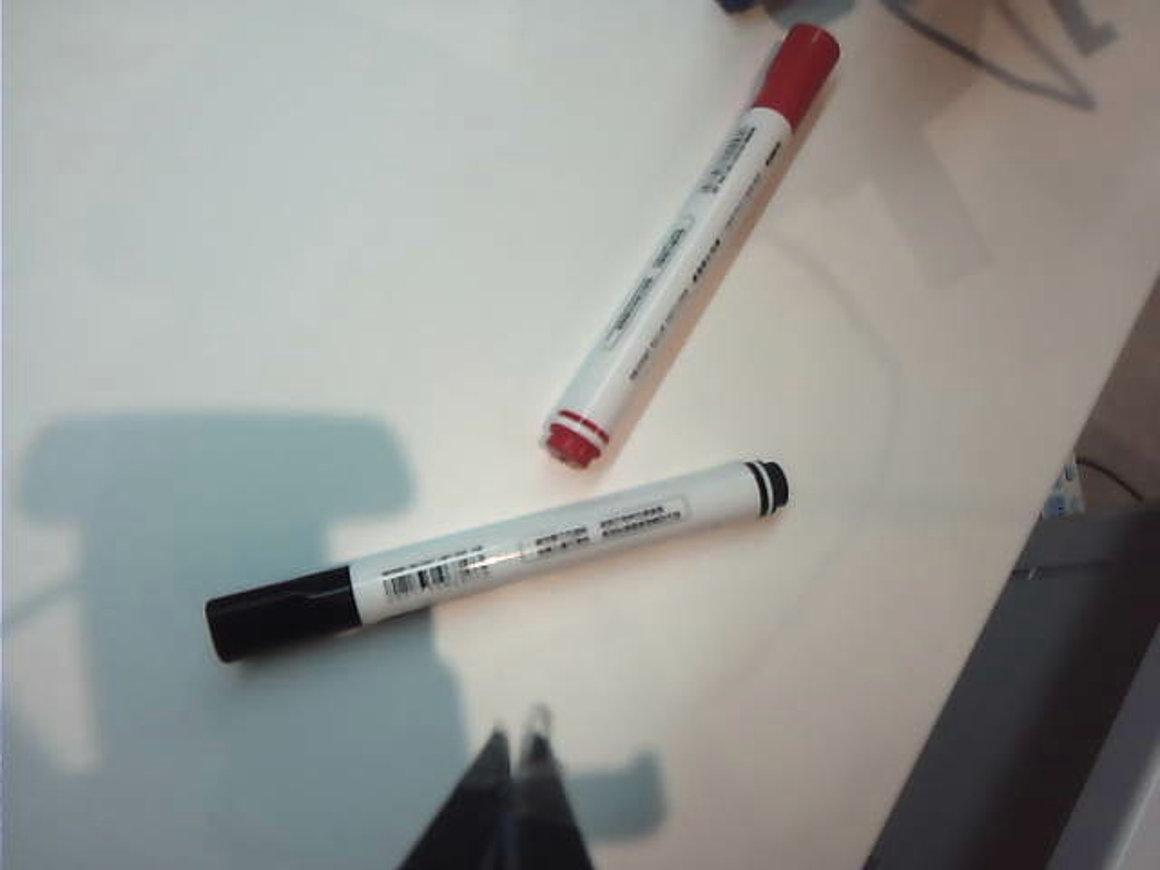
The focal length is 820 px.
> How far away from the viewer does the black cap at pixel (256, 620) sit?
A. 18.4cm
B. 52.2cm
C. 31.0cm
A
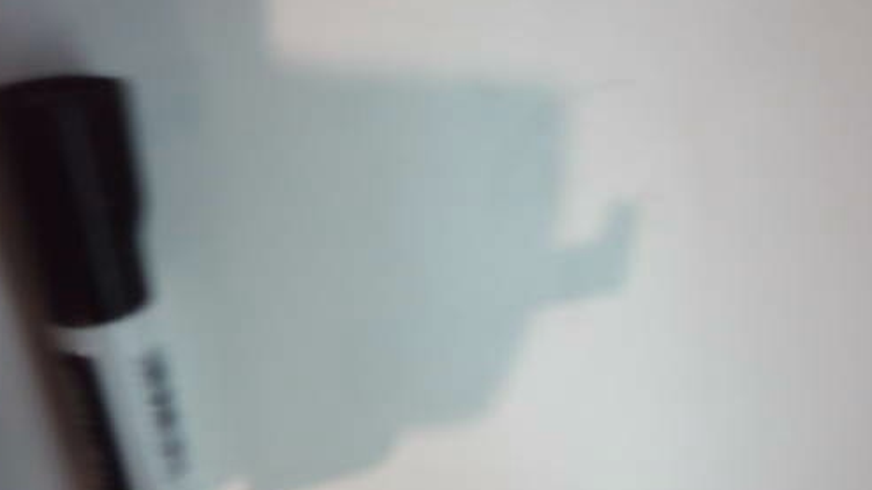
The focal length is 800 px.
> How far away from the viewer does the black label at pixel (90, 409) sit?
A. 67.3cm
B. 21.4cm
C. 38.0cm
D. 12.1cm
D
